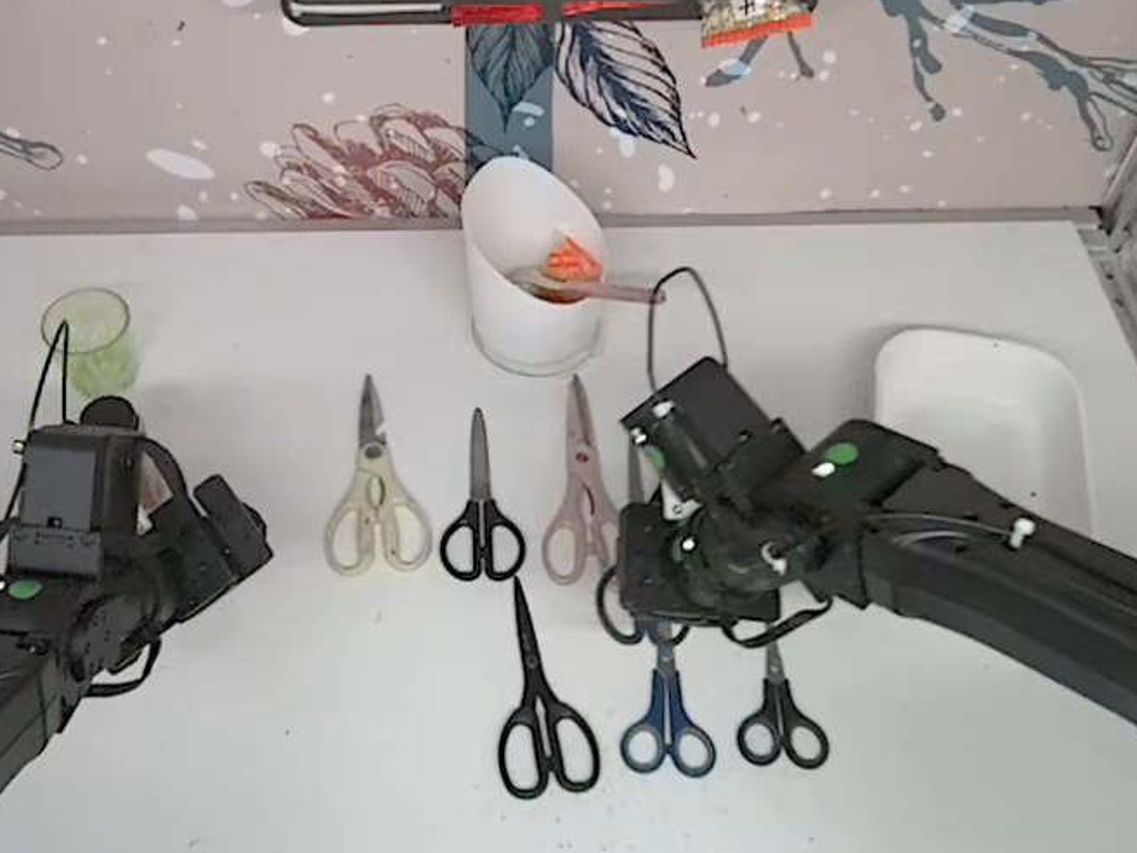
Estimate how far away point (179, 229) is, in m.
1.266
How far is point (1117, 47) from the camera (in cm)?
116.8
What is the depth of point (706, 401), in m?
0.675
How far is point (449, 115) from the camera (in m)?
1.207
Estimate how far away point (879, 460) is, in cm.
61.4
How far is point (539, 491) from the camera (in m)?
1.039
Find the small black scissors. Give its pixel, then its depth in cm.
(486, 543), 100.2 cm
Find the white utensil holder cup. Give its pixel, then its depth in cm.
(536, 259), 112.9 cm
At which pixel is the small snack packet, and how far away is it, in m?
(727, 19), 0.911 m
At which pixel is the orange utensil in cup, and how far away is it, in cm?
(571, 271), 109.6 cm
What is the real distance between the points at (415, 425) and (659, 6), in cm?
40.3
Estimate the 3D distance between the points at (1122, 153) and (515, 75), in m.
0.598
